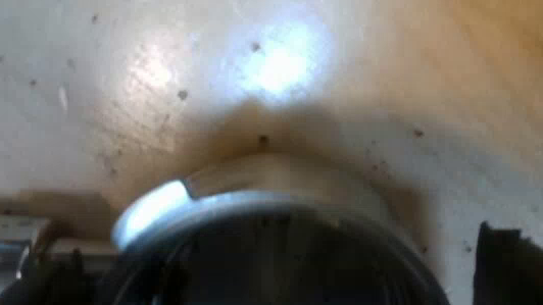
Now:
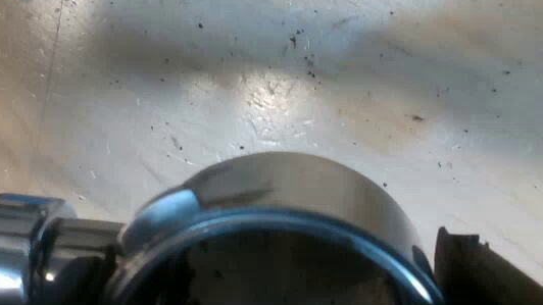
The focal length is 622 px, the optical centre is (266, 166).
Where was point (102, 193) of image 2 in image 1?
out of view
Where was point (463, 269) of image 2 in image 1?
on the gripper
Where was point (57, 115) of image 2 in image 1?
out of view
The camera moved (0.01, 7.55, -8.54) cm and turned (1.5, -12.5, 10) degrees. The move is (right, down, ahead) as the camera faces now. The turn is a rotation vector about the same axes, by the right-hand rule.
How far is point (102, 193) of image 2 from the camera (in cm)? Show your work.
In image 1: out of view, so can't triangulate
Depth by eye ≈ 27.3 cm
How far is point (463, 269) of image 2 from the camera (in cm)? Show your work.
In image 1: it moves with the camera, so can't triangulate
Depth by eye ≈ 10.0 cm
